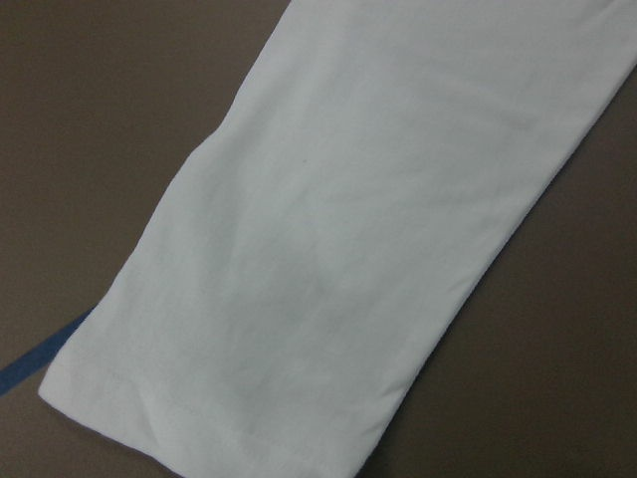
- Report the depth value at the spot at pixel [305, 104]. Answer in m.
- 0.232 metres
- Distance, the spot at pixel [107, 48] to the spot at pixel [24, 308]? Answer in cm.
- 14.7 centimetres
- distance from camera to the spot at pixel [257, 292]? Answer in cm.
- 19.7 centimetres
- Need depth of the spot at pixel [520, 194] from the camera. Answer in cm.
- 20.6 centimetres
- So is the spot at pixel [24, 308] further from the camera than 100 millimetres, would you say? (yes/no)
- Yes
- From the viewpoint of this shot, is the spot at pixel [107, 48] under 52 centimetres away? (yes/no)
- Yes
